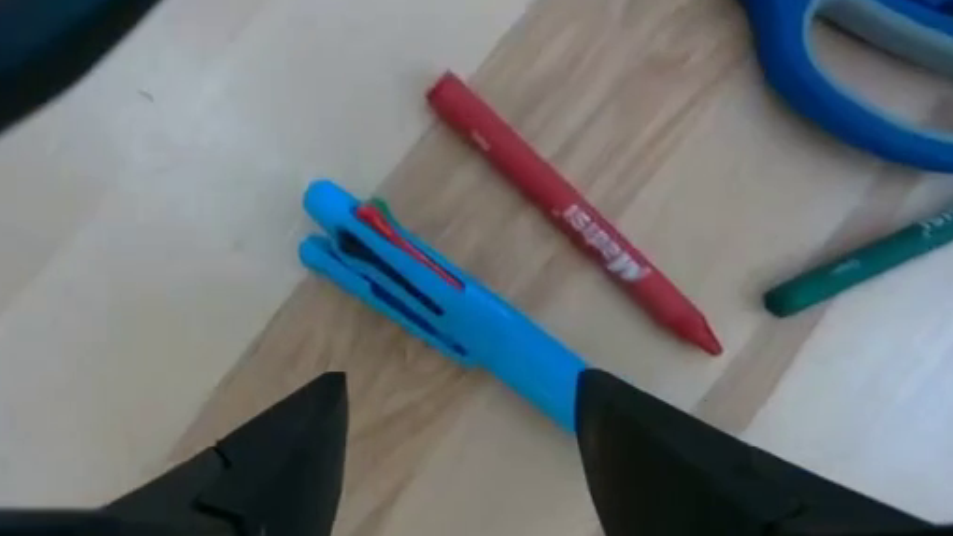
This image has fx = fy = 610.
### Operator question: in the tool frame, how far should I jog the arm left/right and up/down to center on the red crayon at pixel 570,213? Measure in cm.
Right by 2.5 cm, then up by 2.7 cm

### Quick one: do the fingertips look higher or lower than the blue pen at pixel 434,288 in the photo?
Lower

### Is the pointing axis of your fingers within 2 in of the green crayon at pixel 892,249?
No

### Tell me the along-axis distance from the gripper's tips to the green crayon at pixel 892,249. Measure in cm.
About 3.8 cm

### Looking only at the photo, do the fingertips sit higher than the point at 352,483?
Yes

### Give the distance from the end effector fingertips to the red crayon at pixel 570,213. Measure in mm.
About 50 mm

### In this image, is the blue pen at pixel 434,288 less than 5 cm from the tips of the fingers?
Yes

